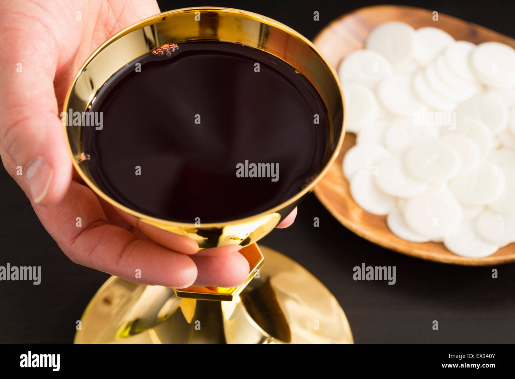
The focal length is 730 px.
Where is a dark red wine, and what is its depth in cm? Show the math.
Position in the image: (205, 132)
Opposite edges: (83, 140), (329, 124)
Apparent size = sqrt((329 - 83)^2 + (140 - 124)^2) = 247 px
Actual size ≈ 9.9 cm
Depth = focal length * actual size / apparent size = 730 * 9.9 / 247 = 29.3 cm
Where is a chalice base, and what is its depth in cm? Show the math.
Position in the image: (220, 322)
Opposite edges: (82, 317), (340, 307)
Apparent size = sqrt((340 - 82)^2 + (317 - 307)^2) = 258 px
Actual size ≈ 13.0 cm
Depth = focal length * actual size / apparent size = 730 * 13.0 / 258 = 36.8 cm
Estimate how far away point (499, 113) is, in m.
0.437
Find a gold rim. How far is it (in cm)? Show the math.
Position in the image: (225, 223)
Opposite edges: (66, 132), (344, 104)
Apparent size = sqrt((344 - 66)^2 + (132 - 104)^2) = 279 px
Actual size ≈ 10.0 cm
Depth = focal length * actual size / apparent size = 730 * 10.0 / 279 = 26.2 cm
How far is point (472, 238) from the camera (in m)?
0.395
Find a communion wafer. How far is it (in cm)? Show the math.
Position in the image: (433, 213)
Opposite edges: (404, 215), (461, 212)
Apparent size = sqrt((461 - 404)^2 + (215 - 212)^2) = 57 px
Actual size ≈ 3.1 cm
Depth = focal length * actual size / apparent size = 730 * 3.1 / 57 = 39.7 cm
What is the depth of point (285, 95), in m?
0.303
